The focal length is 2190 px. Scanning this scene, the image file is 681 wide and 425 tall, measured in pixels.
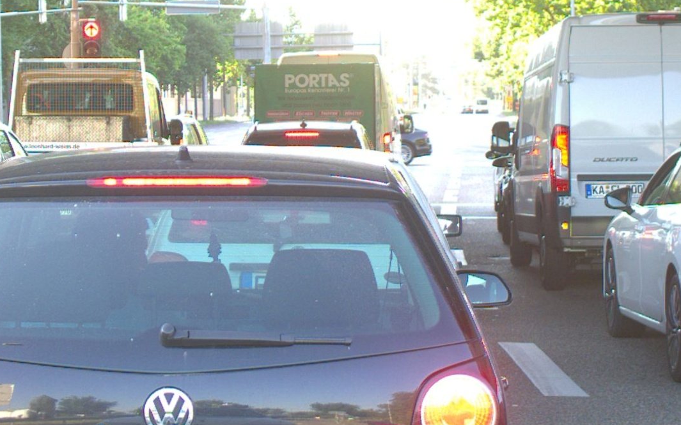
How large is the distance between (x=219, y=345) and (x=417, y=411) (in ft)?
1.47

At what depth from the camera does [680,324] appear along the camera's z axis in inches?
535

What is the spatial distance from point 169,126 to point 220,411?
2463cm

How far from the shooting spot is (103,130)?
92.5 feet

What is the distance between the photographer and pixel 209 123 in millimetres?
37727

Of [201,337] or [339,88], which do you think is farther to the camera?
[339,88]

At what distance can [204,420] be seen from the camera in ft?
15.3

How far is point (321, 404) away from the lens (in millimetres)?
4675

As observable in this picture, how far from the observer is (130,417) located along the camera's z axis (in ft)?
15.3

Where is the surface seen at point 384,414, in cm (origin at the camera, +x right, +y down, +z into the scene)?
(9, 43, 477)

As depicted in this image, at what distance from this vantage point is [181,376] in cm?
471

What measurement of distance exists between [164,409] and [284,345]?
0.29 metres

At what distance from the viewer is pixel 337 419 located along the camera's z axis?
15.3 ft

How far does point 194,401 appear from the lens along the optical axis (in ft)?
15.2

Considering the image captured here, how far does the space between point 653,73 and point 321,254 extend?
15.3 metres

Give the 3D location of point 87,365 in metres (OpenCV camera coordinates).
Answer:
(-0.54, 0.32, 4.66)

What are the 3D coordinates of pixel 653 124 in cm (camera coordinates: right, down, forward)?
(280, -78, 1981)

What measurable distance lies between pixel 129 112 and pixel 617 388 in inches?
662

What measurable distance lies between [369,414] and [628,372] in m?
9.32
